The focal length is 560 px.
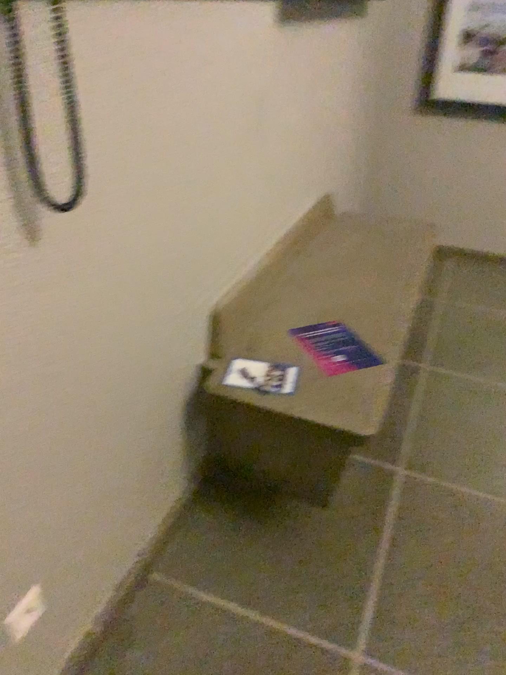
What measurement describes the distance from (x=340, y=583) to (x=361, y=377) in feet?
1.88

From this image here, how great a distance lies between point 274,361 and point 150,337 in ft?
1.50

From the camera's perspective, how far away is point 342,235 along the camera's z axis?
2.61 metres

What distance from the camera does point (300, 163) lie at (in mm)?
2203

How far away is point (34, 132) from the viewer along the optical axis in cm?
84

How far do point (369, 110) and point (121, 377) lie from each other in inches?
104

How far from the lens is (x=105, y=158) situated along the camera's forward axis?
3.36 ft

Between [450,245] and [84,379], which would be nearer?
[84,379]

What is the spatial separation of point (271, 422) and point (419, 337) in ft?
4.27

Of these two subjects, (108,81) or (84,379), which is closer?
(108,81)

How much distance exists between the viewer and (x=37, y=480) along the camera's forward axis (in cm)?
105

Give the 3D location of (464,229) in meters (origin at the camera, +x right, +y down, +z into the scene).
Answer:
(1.32, -0.63, 3.50)

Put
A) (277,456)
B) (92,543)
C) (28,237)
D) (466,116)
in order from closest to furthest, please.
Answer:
(28,237) → (92,543) → (277,456) → (466,116)

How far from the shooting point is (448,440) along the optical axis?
6.80 ft

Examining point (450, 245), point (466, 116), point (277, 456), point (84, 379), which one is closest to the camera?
point (84, 379)

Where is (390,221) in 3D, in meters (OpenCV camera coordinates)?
(0.68, -0.53, 2.75)

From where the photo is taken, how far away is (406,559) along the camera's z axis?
64.0 inches

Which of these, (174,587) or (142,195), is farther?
(174,587)

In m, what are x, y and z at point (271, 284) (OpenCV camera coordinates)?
(0.07, -0.16, 2.03)

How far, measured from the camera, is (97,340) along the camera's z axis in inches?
44.7

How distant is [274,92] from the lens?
1.75 m

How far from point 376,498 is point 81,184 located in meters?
1.37

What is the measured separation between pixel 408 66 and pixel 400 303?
1888 millimetres
